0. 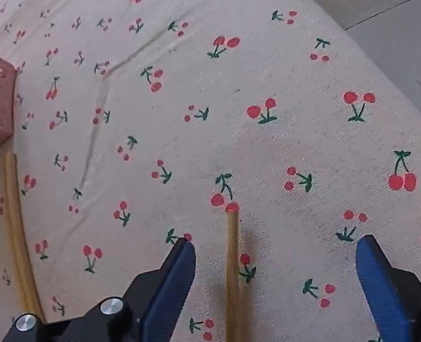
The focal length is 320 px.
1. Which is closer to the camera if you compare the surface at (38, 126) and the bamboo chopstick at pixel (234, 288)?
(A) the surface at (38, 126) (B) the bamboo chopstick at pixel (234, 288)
B
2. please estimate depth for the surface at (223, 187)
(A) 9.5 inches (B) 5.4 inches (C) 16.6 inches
B
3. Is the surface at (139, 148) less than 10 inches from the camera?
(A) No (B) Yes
B
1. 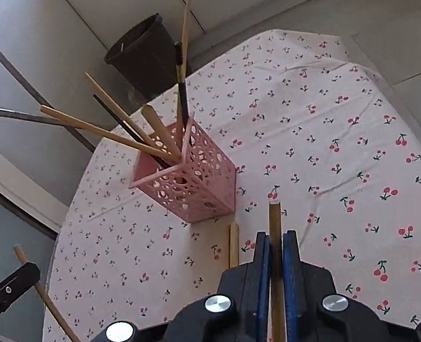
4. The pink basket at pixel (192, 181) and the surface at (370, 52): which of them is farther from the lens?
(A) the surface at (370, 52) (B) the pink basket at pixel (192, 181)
A
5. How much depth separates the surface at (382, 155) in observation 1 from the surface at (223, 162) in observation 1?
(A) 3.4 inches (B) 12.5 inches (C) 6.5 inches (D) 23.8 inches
A
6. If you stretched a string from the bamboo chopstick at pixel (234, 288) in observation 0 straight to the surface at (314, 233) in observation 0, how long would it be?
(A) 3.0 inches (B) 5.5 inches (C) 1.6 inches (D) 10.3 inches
C
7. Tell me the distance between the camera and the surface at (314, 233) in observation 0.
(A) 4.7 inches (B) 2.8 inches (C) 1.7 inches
A
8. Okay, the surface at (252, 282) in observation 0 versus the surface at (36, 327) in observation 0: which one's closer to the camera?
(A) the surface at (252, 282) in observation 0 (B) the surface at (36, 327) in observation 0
B
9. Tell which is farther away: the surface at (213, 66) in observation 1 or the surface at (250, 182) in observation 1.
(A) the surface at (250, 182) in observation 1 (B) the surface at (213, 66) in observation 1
B
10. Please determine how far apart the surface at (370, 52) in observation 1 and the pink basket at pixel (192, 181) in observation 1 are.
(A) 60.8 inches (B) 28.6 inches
B
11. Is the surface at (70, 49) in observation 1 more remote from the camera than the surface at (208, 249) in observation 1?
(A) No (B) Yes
B
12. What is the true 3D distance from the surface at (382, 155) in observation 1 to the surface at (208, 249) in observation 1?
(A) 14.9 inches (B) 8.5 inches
B
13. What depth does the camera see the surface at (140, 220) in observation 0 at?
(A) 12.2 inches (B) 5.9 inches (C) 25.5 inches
B
